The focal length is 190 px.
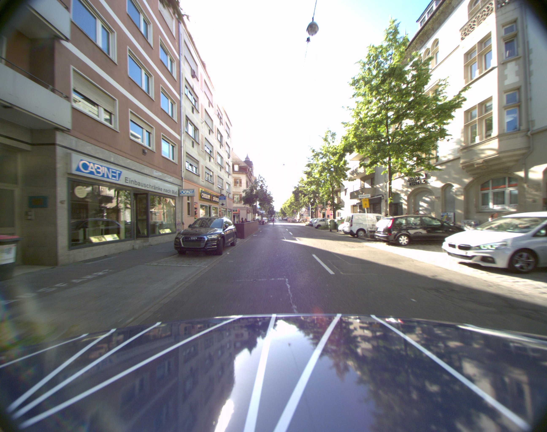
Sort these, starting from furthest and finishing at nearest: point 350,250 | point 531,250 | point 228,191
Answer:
point 228,191 > point 350,250 > point 531,250

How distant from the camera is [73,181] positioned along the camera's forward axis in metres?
6.35

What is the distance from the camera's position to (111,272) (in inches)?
230

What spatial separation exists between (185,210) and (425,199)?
19.7 meters

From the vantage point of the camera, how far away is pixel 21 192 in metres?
5.77

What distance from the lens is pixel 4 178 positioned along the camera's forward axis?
5.59m

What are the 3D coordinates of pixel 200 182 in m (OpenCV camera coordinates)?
(-6.67, -3.22, 17.32)

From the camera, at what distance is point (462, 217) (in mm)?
12833

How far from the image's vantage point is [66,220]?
6095mm

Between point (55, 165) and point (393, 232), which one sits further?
point (393, 232)

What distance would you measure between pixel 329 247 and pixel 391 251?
9.69 feet

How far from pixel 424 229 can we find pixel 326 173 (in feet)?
55.6

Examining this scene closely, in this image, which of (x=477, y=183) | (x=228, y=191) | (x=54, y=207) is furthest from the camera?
(x=228, y=191)

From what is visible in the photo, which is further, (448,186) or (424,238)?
(448,186)

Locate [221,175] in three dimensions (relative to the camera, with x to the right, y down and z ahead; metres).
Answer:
(-6.66, -5.39, 24.21)

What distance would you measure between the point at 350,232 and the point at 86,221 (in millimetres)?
15901

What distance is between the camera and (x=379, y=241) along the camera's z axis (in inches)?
419

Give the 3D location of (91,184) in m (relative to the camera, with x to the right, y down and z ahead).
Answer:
(-6.65, -1.24, 6.98)

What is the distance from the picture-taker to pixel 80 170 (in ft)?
21.1

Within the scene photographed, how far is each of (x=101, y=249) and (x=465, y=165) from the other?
63.9 ft

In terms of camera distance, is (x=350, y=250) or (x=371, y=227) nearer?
(x=350, y=250)

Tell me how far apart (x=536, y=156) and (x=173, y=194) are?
19.2 metres

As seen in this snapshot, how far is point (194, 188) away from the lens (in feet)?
52.0
